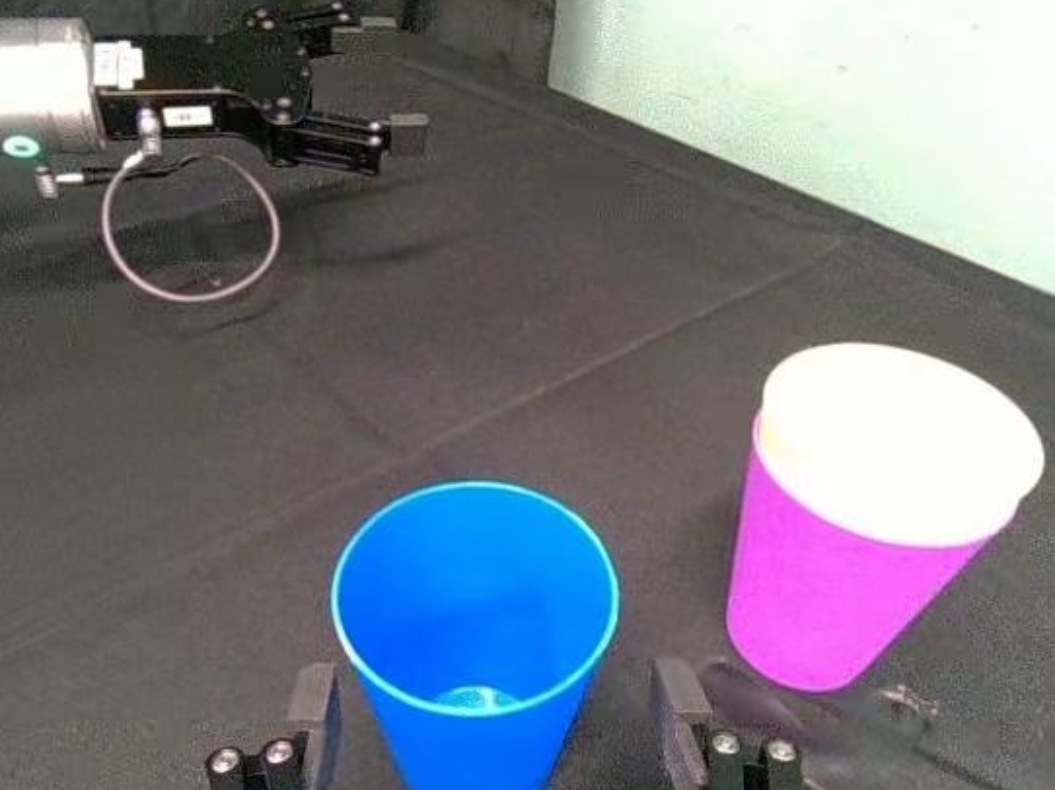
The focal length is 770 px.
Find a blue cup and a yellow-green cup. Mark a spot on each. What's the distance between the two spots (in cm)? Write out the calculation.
Blue cup: at (477, 625), depth ≈ 22.4 cm
Yellow-green cup: at (900, 442), depth ≈ 18.7 cm
Difference in the image plane ≈ 11.5 cm
Depth difference = 22.4 - 18.7 = 3.7 cm
Distance = √(difference in the image plane² + depth difference²) = √(11.5² + 3.7²) = 12.1 cm
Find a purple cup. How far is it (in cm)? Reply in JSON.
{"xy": [828, 586], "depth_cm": 19.7}
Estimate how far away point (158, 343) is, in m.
0.389
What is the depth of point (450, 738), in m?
0.157
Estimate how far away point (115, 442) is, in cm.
33.3
